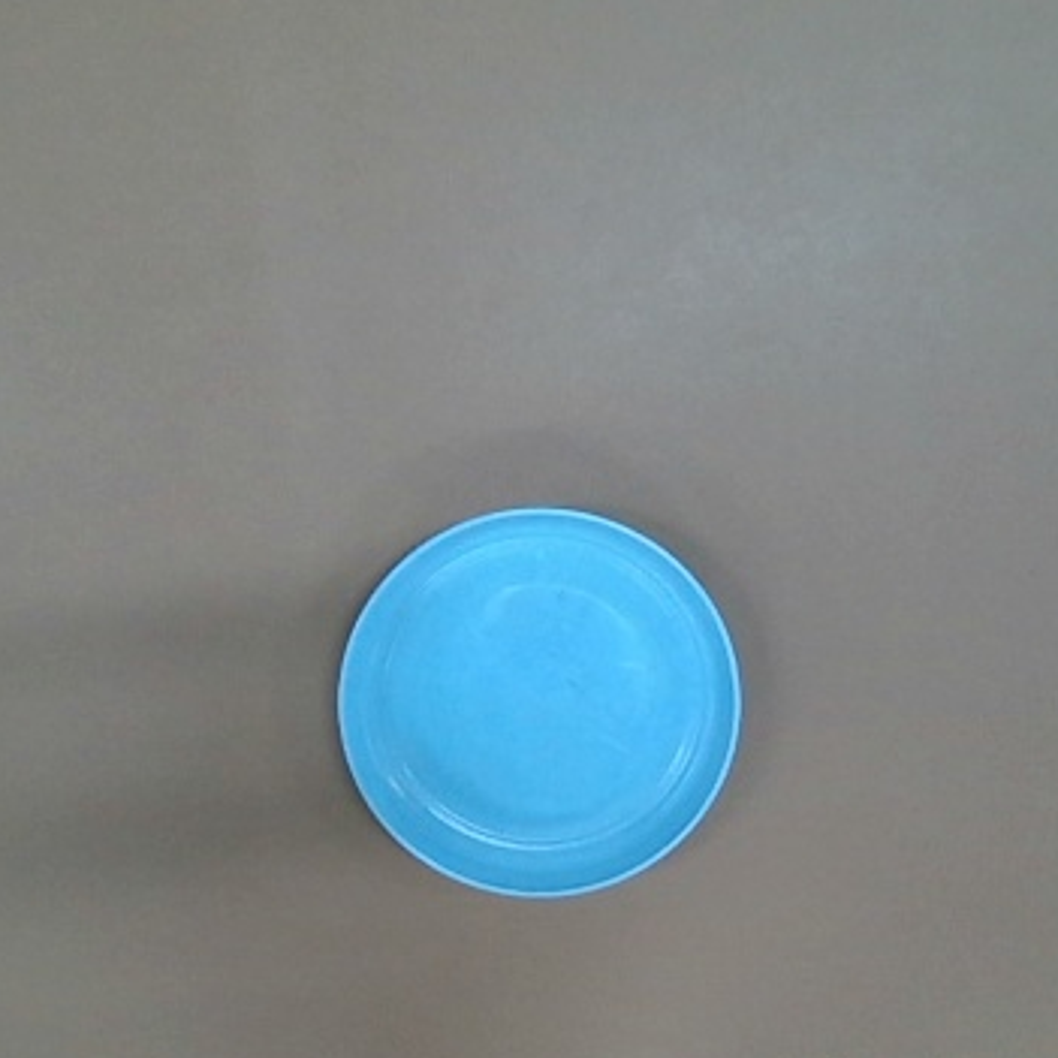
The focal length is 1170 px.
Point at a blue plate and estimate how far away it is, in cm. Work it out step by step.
Position in the image: (541, 706)
Opposite edges: (339, 703), (739, 703)
Span in the image = 739 − 339 = 400 px
True span ≈ 19.7 cm
Depth = focal length × true span / span in the image = 1170 × 19.7 / 400 = 57.6 cm
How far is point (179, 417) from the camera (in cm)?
56.9
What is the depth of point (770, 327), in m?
0.554
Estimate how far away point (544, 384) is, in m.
0.562
